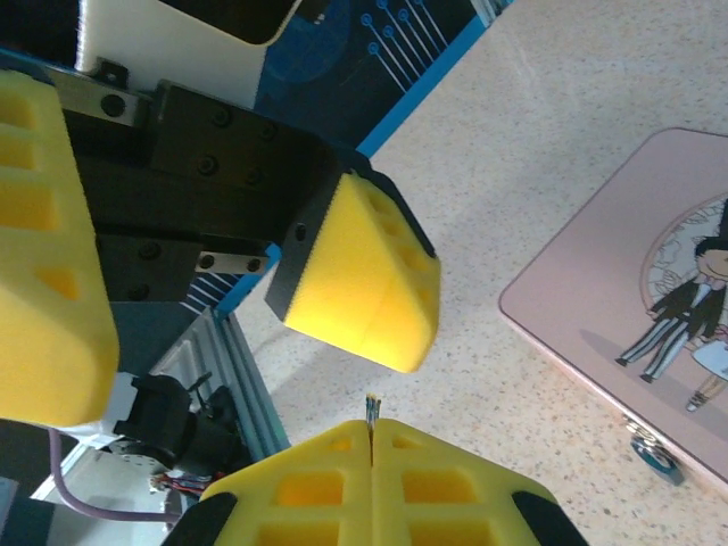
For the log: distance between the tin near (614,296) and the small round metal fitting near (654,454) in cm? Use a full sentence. From the tin near (614,296) to the small round metal fitting near (654,454) it is 8.9 centimeters.
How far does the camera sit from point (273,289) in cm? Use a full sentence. The range from the camera to point (273,289) is 16.6 centimeters.
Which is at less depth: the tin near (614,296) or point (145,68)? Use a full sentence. Weighing the tin near (614,296) against point (145,68) for camera distance, the nearer is point (145,68).
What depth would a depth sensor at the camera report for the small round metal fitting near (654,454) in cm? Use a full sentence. From where the picture was taken, the small round metal fitting near (654,454) is about 23.8 centimeters away.
